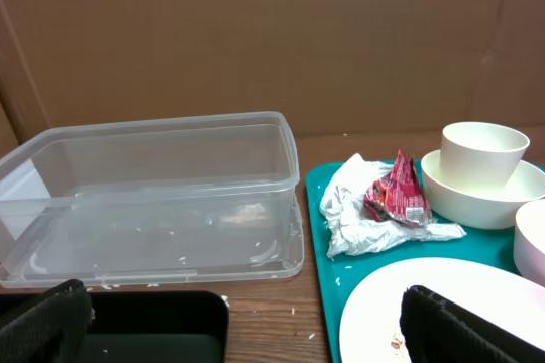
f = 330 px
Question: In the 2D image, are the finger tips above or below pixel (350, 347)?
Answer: The finger tips appear above pixel (350, 347) in the 2D image.

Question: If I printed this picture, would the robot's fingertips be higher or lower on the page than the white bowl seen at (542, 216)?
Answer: In the picture, the robot's fingertips appear lower than the white bowl seen at (542, 216).

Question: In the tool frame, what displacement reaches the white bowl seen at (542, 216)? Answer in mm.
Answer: The TCP reaches the white bowl seen at (542, 216) after a tool-frame translation of 265 mm right, 82 mm down and 177 mm forward.

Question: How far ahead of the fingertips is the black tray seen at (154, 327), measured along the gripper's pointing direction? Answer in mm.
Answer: Counting only the direction the gripper points, the black tray seen at (154, 327) is ahead of the jaw tips by 121 mm.

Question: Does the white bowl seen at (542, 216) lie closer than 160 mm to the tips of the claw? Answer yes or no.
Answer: no

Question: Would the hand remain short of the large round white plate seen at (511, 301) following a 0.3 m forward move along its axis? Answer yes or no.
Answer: no

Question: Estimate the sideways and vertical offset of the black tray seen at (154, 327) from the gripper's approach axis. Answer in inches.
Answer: Aligning the claw with the black tray seen at (154, 327) in the gripper's own frame takes 3.0 in left and 6.2 in down.

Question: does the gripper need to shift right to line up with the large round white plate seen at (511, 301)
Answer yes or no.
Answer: yes

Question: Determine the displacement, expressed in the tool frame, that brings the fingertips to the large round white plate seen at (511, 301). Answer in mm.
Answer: The fingertips will meet the large round white plate seen at (511, 301) after a gripper-frame move of 212 mm right, 127 mm down and 120 mm forward.

